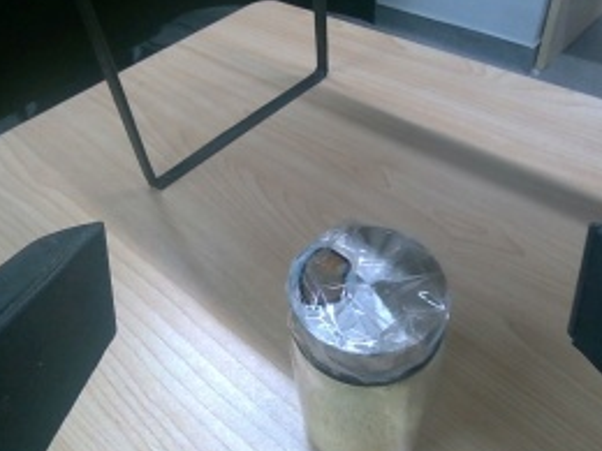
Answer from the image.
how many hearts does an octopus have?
three hearts
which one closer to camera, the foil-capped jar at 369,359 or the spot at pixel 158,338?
The foil-capped jar at 369,359
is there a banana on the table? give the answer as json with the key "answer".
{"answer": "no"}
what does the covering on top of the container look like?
it looks shiny and crinkled, like clear plastic wrap over a silvery lid.
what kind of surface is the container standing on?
it's standing on a light wood-look tabletop.
